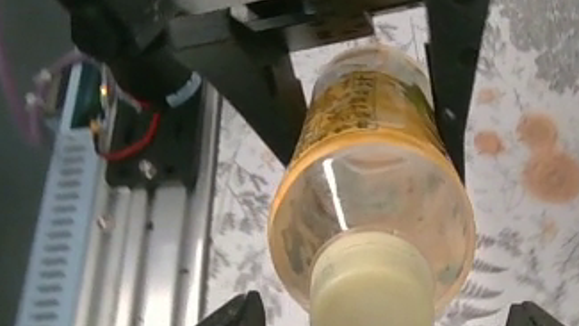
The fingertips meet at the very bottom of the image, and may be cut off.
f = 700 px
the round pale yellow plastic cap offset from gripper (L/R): Left by 3 millimetres.
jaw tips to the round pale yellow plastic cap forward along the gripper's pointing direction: 10 millimetres.
